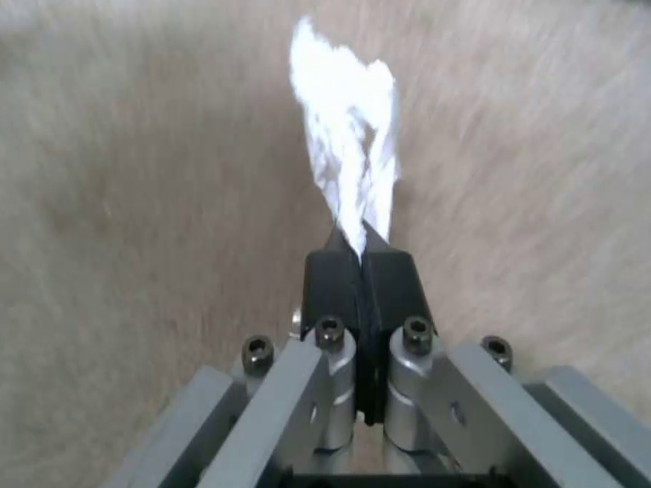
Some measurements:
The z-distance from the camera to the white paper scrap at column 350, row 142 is 13.1 centimetres.
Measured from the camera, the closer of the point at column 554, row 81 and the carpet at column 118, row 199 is the carpet at column 118, row 199.
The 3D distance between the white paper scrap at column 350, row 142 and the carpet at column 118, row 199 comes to 14.9 centimetres.
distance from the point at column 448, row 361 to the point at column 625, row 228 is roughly 18.8 centimetres
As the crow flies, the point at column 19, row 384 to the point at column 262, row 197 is 13.5 centimetres.
